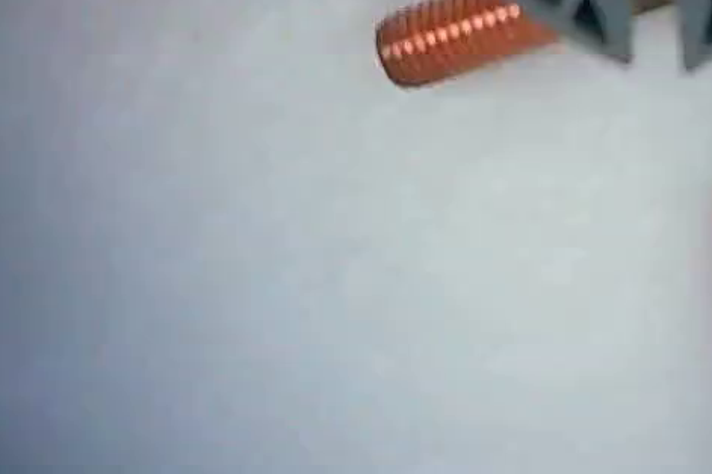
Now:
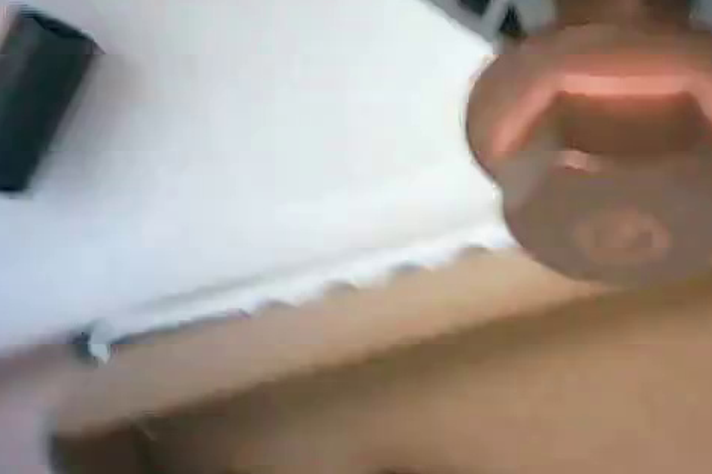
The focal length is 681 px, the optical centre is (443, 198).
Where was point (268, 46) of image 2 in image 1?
out of view
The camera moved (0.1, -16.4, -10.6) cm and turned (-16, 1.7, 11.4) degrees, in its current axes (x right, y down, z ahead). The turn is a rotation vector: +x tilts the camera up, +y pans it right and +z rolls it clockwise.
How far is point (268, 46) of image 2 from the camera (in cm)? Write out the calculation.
Same point in image 1: out of view, so can't triangulate
Depth by eye ≈ 35.8 cm
